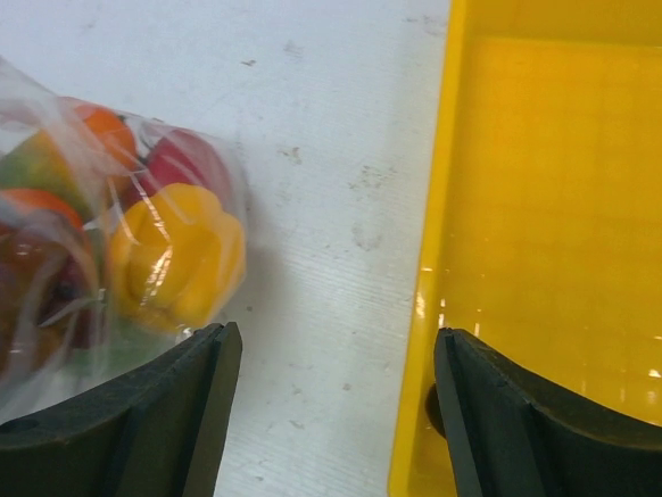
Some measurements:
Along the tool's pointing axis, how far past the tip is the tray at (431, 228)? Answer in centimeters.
14 centimeters

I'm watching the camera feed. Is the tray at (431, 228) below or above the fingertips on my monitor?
above

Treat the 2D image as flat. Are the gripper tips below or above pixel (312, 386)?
above

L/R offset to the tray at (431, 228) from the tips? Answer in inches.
right: 2 inches

